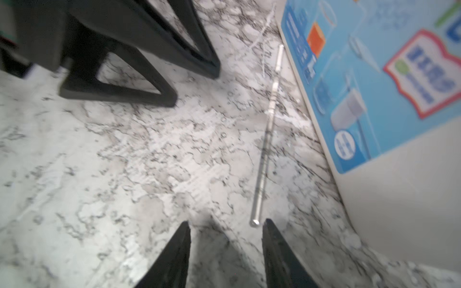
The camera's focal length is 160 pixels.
Measured left/right from the fingertips, the long thin stick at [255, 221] sits 2.4 cm right.
In the gripper's forward direction, the gap from the tips to the long thin stick measures 1.5 cm.
